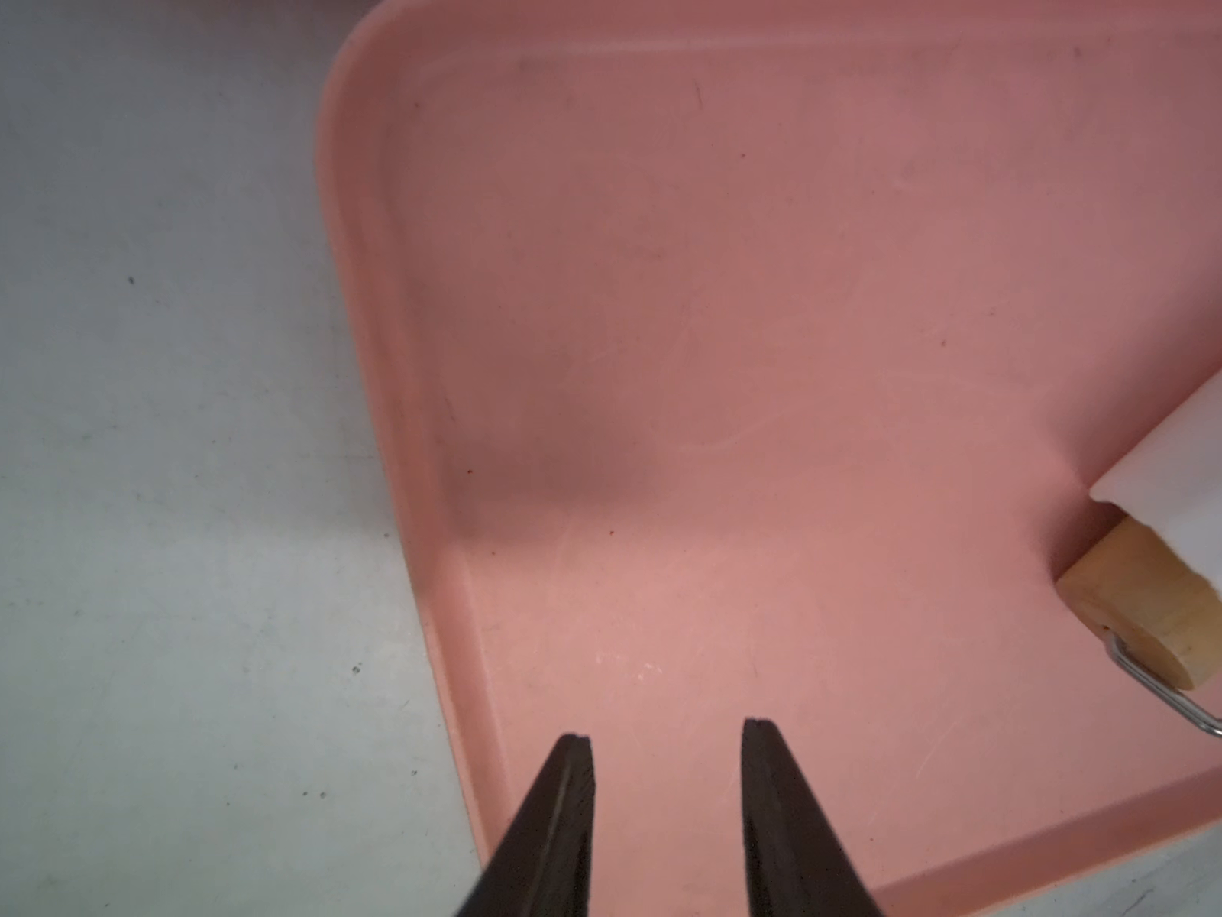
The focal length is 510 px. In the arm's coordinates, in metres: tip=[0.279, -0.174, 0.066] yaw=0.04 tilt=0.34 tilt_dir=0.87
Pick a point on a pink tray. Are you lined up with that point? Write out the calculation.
Pink tray: at (789, 281)
Spot straight below the gripper: (587, 610)
Offset right in the picture ≈ 0.053 m
Offset up in the picture ≈ 0.083 m
Picture right, in the arm's axes = (cos(yaw), sin(yaw)) = (cos(0.04), sin(0.04)) = (0.999, 0.040)
Picture up, in the arm's axes = (-sin(yaw), cos(yaw)) = (-0.040, 0.999)
Move = offset right × picture right + offset up × picture up = 0.053 × (0.999, 0.040) + 0.083 × (-0.040, 0.999) = (0.050, 0.085) m
New position = tip + move = (0.279, -0.174) + (0.050, 0.085) = (0.329, -0.089) m
Length of the move = √(0.050² + 0.085²) = 0.099 m
Lined up (within 0.02 m)? 0.099 ≥ 0.02, so no
